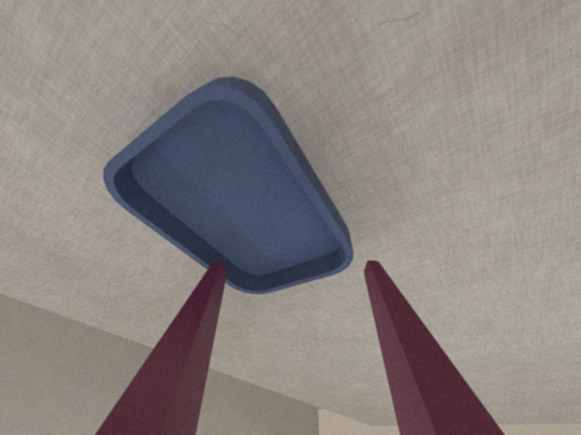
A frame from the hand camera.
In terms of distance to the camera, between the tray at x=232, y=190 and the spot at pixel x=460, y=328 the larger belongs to the spot at pixel x=460, y=328.
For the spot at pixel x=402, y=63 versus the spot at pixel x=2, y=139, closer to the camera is the spot at pixel x=402, y=63.
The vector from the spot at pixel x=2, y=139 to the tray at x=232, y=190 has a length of twelve centimetres.
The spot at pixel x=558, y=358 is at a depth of twenty-six centimetres.
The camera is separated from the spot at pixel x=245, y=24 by eight centimetres.
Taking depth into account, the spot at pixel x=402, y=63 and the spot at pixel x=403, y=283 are sixteen centimetres apart.
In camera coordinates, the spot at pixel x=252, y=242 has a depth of fifteen centimetres.
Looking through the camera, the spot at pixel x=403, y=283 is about eighteen centimetres away.
